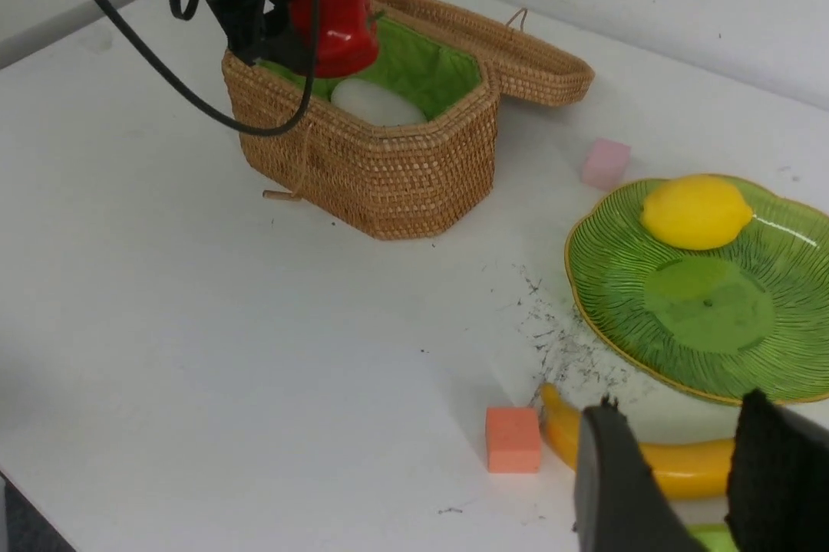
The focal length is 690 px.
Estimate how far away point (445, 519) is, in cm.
48.8
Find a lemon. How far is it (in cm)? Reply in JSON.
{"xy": [697, 213], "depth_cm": 59.8}
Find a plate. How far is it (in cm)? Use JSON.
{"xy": [745, 317], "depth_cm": 58.8}
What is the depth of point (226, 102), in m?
0.832
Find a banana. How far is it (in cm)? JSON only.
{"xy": [690, 466], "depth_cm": 47.1}
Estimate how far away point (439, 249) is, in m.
0.661
